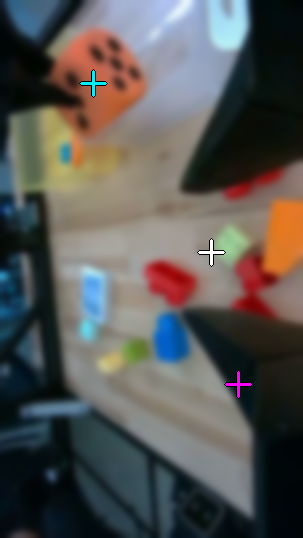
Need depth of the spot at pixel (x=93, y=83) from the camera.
~280 millimeters

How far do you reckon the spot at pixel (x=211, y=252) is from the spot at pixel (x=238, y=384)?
~267 millimeters

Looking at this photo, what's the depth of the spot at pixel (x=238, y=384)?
~63 millimeters

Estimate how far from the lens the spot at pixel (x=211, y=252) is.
~321 millimeters

